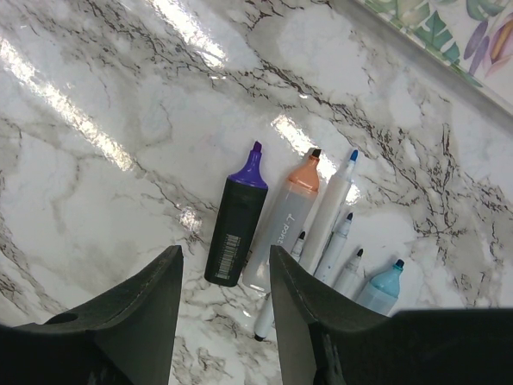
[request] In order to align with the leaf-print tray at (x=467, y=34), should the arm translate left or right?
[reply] Right!
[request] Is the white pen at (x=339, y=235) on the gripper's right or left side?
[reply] Right, I think.
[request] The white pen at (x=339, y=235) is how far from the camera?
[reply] The camera is 23.1 centimeters from the white pen at (x=339, y=235).
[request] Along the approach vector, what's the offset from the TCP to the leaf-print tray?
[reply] 12.8 centimeters or so.
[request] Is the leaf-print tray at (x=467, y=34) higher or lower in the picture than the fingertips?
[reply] In the picture, the leaf-print tray at (x=467, y=34) appears higher than the fingertips.
